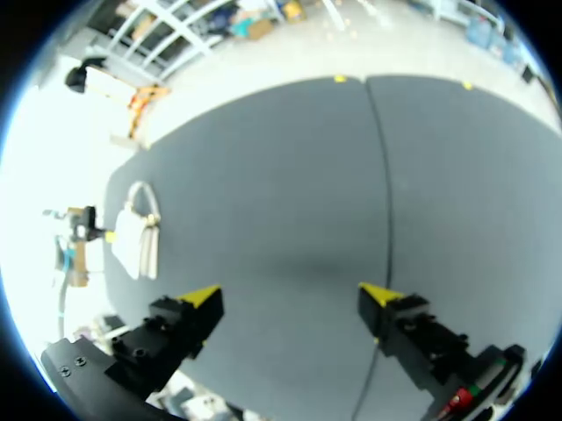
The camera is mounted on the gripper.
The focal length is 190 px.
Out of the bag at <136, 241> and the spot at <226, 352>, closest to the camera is the spot at <226, 352>.
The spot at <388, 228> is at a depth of 21 cm.
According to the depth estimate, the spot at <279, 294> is 25 cm from the camera.
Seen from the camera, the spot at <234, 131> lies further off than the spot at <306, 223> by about 6 cm.
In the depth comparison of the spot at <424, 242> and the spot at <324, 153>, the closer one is the spot at <424, 242>.
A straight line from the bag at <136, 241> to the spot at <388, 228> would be 50 cm long.
